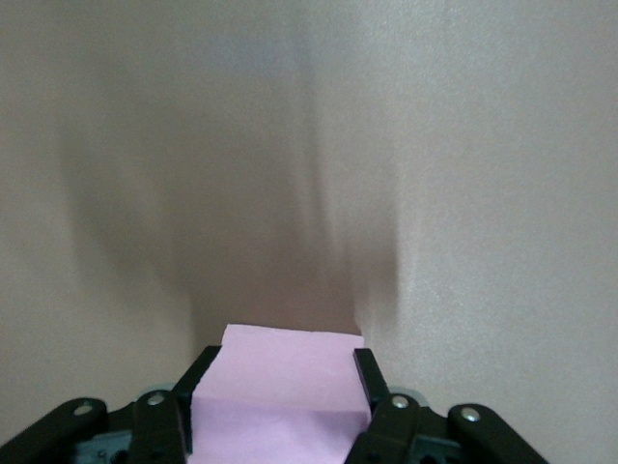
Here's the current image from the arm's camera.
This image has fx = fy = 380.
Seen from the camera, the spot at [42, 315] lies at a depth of 18.1 cm.
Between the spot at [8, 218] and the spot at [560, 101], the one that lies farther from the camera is the spot at [8, 218].
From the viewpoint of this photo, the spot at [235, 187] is 16.4 cm away.
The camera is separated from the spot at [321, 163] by 15.9 cm.
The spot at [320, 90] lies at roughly 15.5 cm from the camera.
